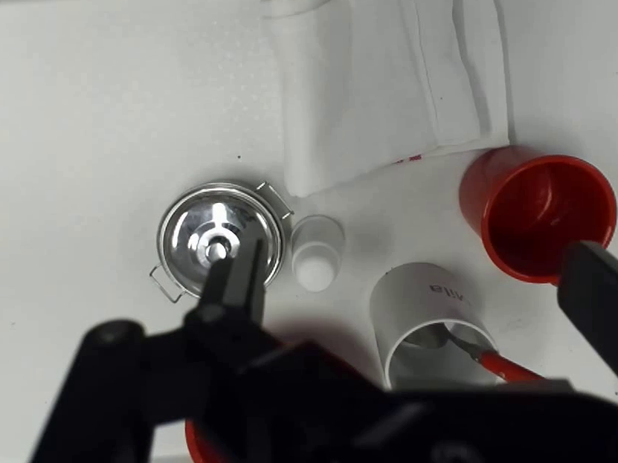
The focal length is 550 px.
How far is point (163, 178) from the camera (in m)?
0.45
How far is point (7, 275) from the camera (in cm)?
47.3
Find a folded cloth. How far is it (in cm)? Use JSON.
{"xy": [381, 76], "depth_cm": 39.6}
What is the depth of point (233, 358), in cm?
10.2
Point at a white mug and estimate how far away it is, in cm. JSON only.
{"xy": [418, 303], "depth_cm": 40.2}
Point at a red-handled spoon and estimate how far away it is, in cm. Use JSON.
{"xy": [509, 367], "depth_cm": 36.7}
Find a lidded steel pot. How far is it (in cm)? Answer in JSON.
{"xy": [210, 225], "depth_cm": 41.7}
